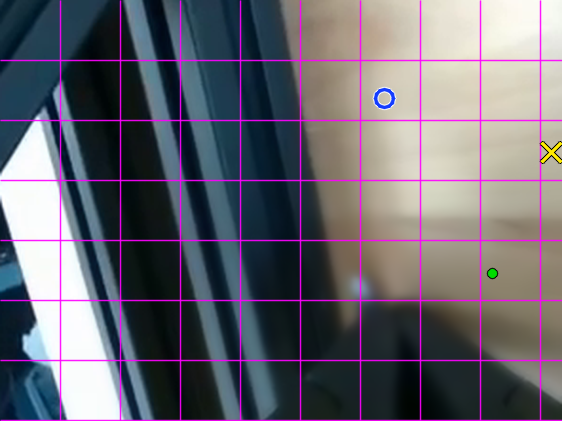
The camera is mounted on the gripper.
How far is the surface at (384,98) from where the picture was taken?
about 9.9 cm
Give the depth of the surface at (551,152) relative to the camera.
about 7.7 cm
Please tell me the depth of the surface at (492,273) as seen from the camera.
about 8.8 cm
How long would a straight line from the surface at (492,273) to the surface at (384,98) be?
about 3.3 cm
